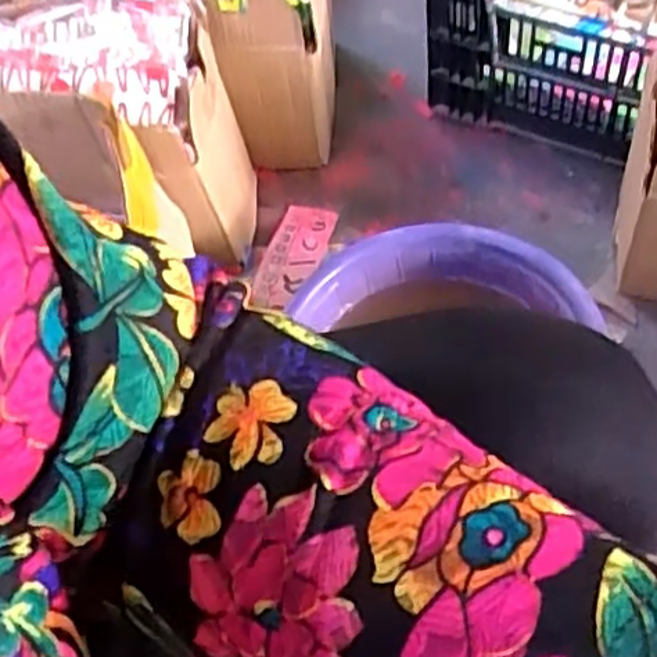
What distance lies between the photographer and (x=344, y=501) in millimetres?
211

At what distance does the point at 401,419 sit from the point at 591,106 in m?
0.767

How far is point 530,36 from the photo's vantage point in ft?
2.873

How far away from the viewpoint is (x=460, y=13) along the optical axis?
2.913 feet

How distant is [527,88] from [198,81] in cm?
36.1

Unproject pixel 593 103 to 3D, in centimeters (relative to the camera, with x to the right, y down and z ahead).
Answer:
(28.8, -24.2, 89.4)

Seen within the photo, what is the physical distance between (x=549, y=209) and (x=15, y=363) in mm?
842

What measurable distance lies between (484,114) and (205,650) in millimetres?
847

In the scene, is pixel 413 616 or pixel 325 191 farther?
pixel 325 191

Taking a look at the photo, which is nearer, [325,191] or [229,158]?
[229,158]

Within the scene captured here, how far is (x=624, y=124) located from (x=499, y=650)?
32.18 inches

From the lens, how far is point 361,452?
21.9cm

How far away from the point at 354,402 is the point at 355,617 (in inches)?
2.33

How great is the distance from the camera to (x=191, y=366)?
24.1 cm

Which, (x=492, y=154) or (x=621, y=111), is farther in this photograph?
(x=492, y=154)

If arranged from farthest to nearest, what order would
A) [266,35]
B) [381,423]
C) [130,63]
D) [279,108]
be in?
1. [279,108]
2. [266,35]
3. [130,63]
4. [381,423]

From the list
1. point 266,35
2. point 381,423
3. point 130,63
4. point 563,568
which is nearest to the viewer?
point 563,568

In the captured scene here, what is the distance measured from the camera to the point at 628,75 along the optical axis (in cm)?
85.2

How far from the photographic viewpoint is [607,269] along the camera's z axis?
2.874ft

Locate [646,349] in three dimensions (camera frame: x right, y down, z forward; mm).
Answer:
(307, 21, 777)

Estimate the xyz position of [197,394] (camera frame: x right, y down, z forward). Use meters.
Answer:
(-0.036, 0.019, 0.238)

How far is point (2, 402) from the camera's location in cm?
19.7

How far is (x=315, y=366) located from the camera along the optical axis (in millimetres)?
243
